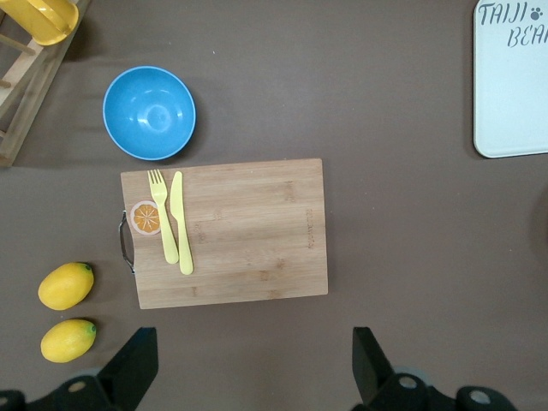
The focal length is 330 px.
Question: Distance of pixel <69, 346> from the lens?
Answer: 53.6 centimeters.

Question: Could you estimate how far pixel <221, 95> is from the camera?
Answer: 53.8 centimeters.

Question: Depth to pixel <87, 51>, please.
Answer: 52.0 centimeters.

Question: Between pixel <221, 95> and pixel <14, 146>, what's the distance?
Answer: 33.7 centimeters.

